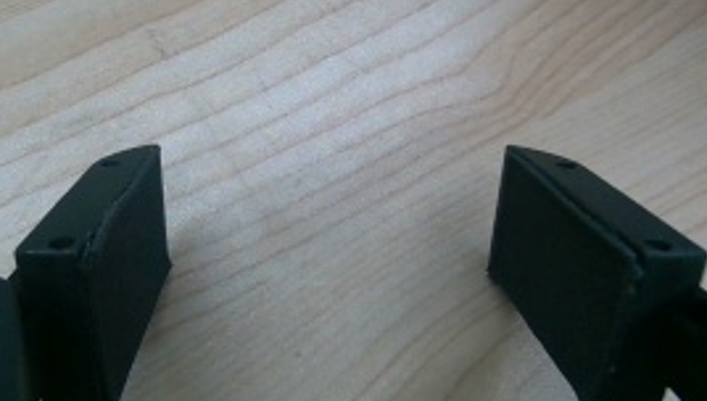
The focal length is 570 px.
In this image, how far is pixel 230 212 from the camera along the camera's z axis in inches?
4.39

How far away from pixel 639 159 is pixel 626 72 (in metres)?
0.023

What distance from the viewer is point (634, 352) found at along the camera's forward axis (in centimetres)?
7.3

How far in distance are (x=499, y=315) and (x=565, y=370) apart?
0.028m

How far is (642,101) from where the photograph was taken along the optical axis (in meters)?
0.134

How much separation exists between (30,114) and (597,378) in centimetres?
11.5

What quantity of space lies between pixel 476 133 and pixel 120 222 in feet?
0.262

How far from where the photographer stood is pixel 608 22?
0.473ft

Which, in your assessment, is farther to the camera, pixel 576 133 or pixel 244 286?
pixel 576 133

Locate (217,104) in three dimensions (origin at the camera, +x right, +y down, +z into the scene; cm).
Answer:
(-3.0, -2.1, 12.2)

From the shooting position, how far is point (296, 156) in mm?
118

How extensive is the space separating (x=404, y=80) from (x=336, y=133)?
0.021m

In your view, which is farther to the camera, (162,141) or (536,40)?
(536,40)

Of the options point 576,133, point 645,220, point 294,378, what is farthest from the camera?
point 576,133

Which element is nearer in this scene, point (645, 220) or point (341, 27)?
point (645, 220)

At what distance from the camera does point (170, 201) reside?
0.365 ft

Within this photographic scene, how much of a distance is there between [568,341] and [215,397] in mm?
56

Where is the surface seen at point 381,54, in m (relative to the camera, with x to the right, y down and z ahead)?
(0.006, -0.034, 0.133)

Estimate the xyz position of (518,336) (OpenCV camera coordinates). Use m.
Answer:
(0.029, 0.024, 0.108)

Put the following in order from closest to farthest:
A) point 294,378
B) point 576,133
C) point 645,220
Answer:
point 645,220 < point 294,378 < point 576,133

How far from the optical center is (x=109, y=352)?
0.067 m

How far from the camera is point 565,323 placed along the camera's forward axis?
0.081 m

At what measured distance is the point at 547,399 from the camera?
4.07 inches
